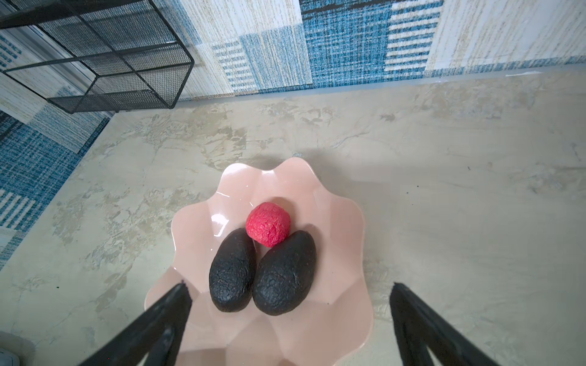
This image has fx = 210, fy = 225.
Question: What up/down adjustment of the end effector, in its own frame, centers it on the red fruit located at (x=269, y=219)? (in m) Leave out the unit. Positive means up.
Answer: -0.061

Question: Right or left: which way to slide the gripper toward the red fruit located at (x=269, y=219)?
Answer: left

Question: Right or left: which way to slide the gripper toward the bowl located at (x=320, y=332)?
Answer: right

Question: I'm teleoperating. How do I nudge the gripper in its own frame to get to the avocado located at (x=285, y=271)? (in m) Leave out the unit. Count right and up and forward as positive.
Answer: [-0.002, -0.087, 0.089]

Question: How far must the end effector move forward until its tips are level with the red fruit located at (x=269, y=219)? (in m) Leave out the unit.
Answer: 0.139

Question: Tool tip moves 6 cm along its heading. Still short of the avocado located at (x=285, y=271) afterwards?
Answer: Yes.

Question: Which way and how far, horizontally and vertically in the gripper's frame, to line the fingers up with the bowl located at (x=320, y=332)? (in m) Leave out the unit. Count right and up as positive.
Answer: [0.032, -0.129]

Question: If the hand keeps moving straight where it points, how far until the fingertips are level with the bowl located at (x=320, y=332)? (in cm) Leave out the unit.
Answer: 5.6

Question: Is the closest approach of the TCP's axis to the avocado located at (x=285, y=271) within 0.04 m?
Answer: No.

